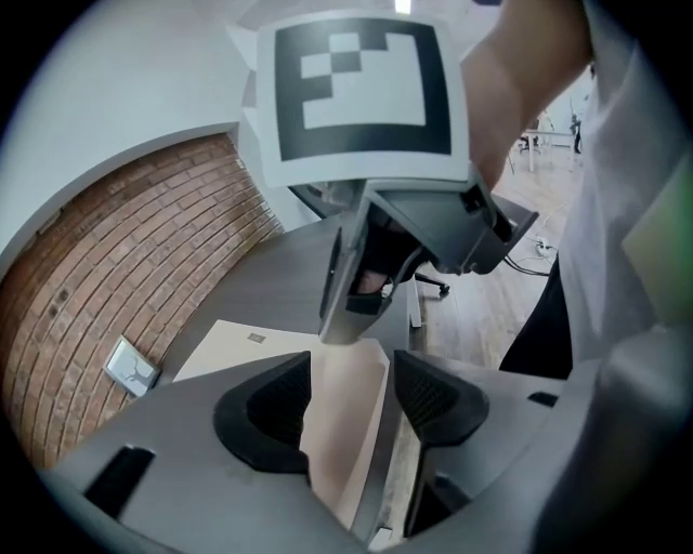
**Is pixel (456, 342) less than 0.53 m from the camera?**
No

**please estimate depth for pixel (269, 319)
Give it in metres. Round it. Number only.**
0.29

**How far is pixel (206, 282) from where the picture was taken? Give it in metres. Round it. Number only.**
0.58

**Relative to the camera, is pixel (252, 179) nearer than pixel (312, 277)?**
No

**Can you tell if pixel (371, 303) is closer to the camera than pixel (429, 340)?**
Yes

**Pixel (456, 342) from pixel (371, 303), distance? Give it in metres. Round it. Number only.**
0.92

